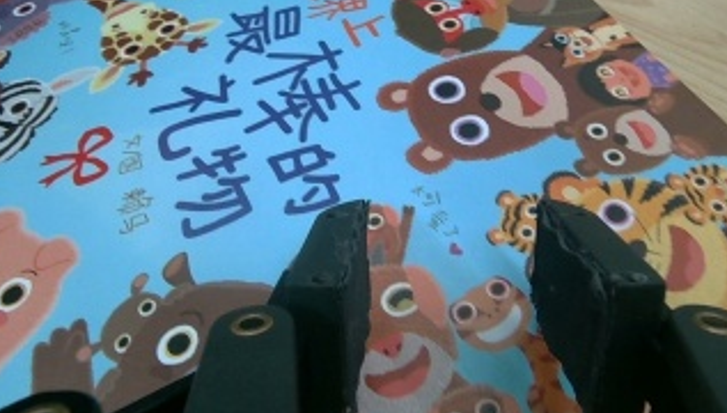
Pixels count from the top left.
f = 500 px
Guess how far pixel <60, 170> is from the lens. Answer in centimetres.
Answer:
15.8 cm
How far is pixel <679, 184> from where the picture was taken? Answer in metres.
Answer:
0.120 m
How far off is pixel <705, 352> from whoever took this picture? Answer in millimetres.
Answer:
57 mm
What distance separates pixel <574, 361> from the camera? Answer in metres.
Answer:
0.076 m
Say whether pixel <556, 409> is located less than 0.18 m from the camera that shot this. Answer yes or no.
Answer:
yes
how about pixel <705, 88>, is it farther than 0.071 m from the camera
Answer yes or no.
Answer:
yes
